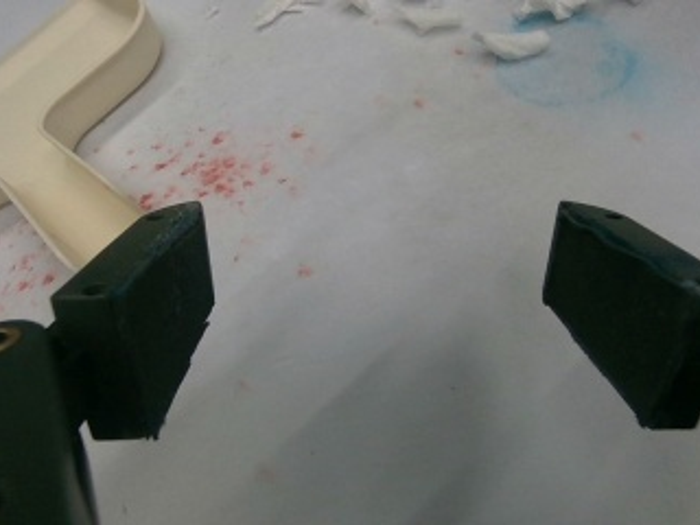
**Question:** what is distance of point (294, 193) to the camera
In inches, please. No need to be exact. Say it as you would aloud.
**Answer:** six inches

**Question:** please estimate depth for the spot at (20, 121)
In inches, please. No need to be exact. Say it as you would aloud.
**Answer:** nine inches

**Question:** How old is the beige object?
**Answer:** The photo can't show how old the beige object is.

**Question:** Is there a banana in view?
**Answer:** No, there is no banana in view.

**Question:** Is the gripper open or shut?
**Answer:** Open

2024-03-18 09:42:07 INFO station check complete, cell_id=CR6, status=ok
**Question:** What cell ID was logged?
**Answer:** CR6

